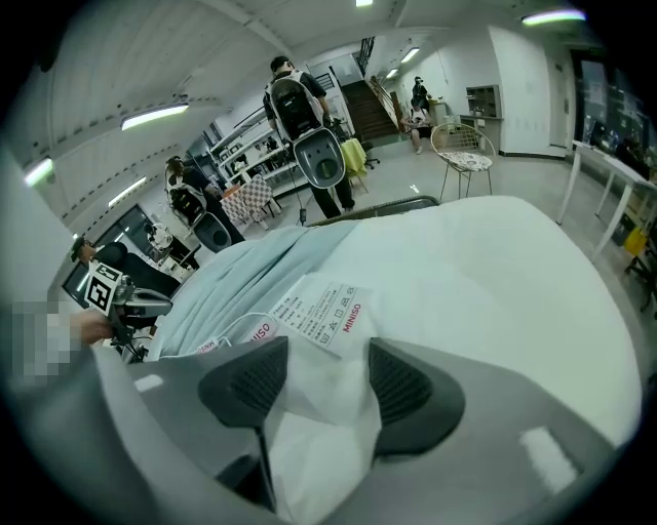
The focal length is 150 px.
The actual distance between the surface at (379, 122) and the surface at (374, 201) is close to 4.66 m.
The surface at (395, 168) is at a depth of 2.30 m.
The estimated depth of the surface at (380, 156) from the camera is 2.92 m.
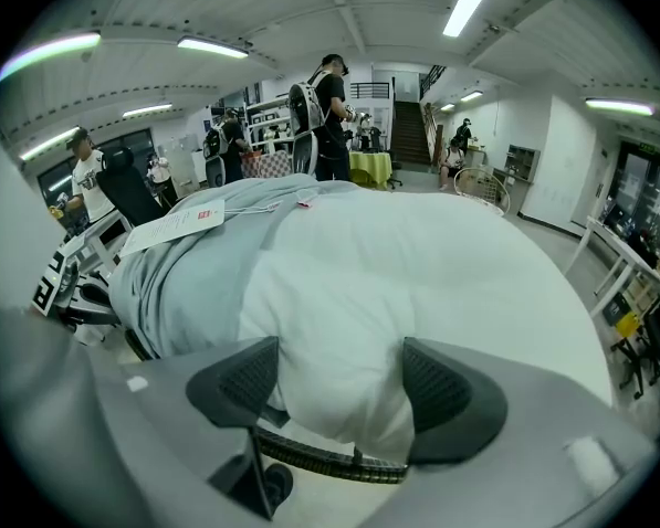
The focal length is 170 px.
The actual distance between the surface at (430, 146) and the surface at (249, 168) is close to 5.81 m.
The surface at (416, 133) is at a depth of 4.67 m.
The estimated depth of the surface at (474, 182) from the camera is 2.76 m.
